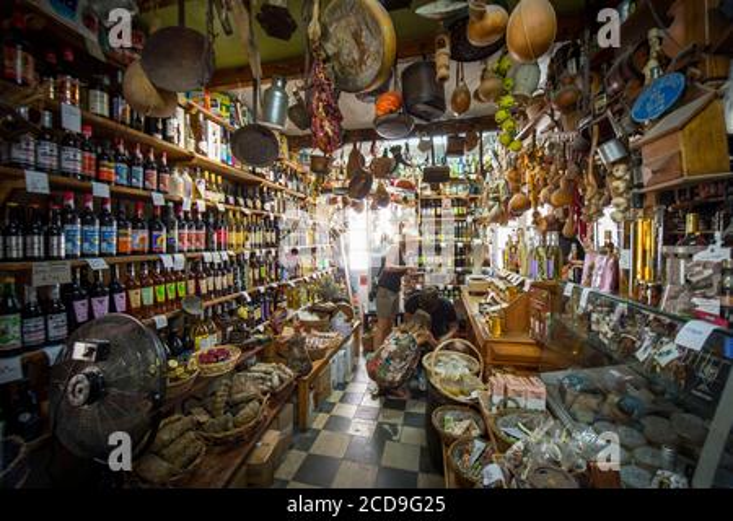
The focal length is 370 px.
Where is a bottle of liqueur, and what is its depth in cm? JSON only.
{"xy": [33, 321], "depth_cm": 148.5}
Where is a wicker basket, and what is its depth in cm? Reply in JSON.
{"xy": [237, 430], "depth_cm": 193.5}
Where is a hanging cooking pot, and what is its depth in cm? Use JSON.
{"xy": [422, 91], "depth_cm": 186.2}
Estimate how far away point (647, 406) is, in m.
1.27
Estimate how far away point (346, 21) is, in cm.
145.8
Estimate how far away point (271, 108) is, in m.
1.90
